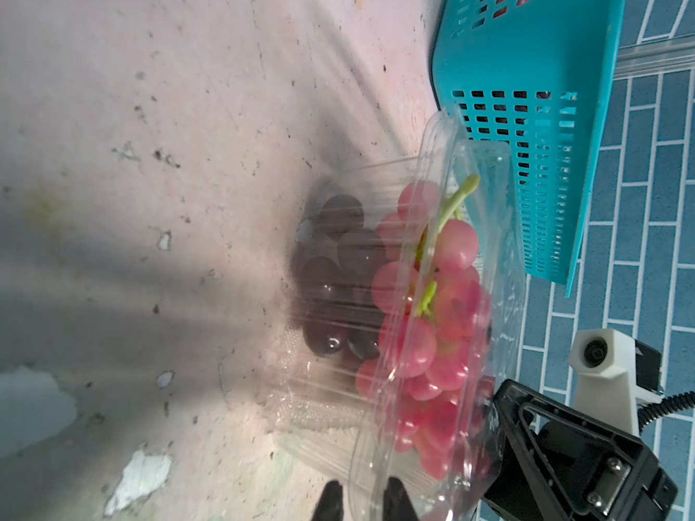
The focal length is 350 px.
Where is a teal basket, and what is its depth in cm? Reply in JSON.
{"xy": [528, 38], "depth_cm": 19.4}
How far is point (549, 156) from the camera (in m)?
0.250
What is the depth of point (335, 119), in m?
0.153
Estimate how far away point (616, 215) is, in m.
0.593
